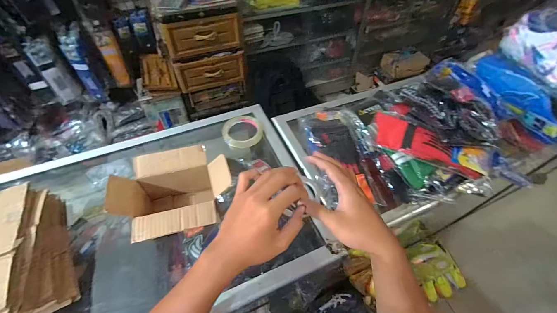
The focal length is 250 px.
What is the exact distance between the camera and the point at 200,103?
5.704 feet

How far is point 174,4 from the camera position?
1271 mm

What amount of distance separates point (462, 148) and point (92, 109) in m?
2.078

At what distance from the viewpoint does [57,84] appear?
1.511 metres

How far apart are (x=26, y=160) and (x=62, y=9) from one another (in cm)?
101.1

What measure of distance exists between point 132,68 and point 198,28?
2.042 feet

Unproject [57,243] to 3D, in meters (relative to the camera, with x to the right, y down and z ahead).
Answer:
(-0.368, 0.145, 0.422)

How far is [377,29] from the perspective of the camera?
2.107 metres

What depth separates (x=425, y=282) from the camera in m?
1.161

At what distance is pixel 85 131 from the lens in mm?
1722

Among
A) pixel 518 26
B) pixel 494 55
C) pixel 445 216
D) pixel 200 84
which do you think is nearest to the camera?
pixel 518 26

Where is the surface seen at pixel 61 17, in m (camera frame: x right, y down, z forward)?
(-1.188, -0.758, 1.385)

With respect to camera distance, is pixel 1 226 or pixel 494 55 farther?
pixel 494 55

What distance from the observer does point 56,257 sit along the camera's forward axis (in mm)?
408

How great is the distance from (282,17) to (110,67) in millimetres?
1159

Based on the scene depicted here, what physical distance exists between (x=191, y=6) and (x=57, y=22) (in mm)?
771

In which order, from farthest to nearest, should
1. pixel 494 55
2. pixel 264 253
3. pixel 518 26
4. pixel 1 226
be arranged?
pixel 494 55
pixel 518 26
pixel 1 226
pixel 264 253

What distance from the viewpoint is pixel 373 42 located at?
7.156 ft

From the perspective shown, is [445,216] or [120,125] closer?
[445,216]

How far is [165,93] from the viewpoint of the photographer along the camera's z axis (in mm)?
1587

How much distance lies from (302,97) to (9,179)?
177.0 centimetres

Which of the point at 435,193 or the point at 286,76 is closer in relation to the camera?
the point at 435,193

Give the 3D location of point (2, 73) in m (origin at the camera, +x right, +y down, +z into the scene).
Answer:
(-1.504, -0.452, 1.381)
